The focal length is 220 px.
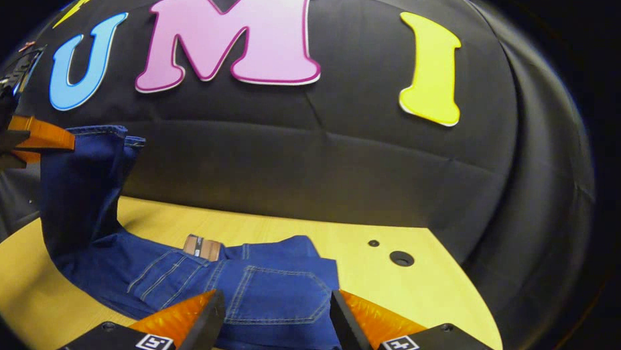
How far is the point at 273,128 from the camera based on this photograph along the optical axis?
36.9 centimetres

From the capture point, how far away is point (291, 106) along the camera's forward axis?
350mm

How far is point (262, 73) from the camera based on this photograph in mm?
316

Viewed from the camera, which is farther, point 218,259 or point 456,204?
point 456,204

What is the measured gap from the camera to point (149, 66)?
0.276 m

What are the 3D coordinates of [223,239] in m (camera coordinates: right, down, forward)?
(-0.170, 0.142, 0.379)

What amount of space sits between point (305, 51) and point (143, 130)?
36.4 cm

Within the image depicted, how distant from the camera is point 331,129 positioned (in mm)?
373

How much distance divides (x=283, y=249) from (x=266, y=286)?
0.288ft

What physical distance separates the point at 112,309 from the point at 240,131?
0.408 metres

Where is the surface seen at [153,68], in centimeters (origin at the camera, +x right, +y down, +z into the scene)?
(-28.2, -25.0, 28.0)

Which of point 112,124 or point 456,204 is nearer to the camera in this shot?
point 112,124

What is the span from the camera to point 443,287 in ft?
0.938

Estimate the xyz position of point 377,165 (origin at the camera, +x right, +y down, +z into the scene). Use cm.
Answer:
(13.4, -2.3, 41.3)

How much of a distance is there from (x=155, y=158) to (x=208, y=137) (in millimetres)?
150

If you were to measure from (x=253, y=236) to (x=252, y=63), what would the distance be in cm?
37.1

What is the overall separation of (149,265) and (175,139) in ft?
0.925

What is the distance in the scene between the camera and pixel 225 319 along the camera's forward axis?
0.175 m

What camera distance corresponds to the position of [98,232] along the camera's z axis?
8.69 inches

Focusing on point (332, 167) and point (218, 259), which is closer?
point (218, 259)

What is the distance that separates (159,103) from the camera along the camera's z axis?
0.318 metres
